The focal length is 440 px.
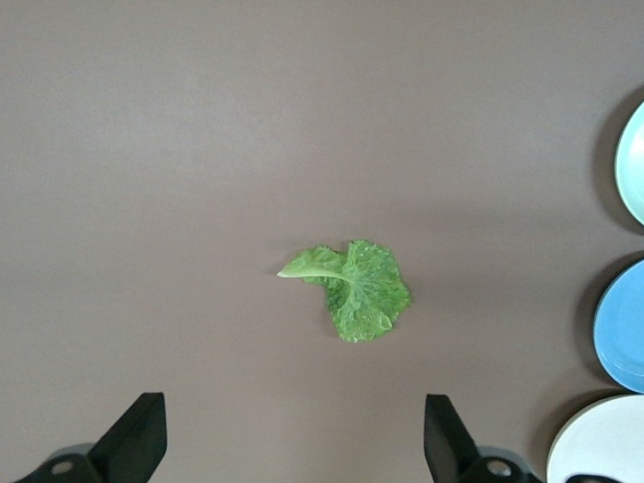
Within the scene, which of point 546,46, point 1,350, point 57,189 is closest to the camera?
point 546,46

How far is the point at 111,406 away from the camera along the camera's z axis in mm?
625

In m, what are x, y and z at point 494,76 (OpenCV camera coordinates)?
(0.211, -0.201, 0.540)

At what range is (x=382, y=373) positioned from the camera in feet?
2.00

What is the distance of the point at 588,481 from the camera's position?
0.10 meters

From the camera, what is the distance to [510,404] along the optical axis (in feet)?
2.01

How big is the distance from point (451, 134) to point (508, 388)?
0.36 meters

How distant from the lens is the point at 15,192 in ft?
1.89

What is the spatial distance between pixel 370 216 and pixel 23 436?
0.60 m

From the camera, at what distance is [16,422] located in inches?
24.88

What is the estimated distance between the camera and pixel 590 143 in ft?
1.80

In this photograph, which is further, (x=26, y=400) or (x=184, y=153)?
(x=26, y=400)

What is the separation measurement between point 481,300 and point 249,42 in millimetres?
443

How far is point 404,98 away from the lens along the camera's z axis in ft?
1.79

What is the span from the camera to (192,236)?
1.907 feet

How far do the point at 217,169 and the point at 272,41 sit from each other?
6.68 inches

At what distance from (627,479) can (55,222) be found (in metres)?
0.87

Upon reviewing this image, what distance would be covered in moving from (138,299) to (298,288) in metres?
0.22

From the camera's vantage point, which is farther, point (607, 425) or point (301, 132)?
point (607, 425)

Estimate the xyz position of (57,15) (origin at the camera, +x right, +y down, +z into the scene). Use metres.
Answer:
(-0.321, -0.274, 0.538)

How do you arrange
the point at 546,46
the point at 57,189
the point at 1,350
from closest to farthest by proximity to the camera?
1. the point at 546,46
2. the point at 57,189
3. the point at 1,350

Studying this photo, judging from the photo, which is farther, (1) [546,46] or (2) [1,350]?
(2) [1,350]

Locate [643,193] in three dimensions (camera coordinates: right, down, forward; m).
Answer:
(0.402, -0.060, 0.546)
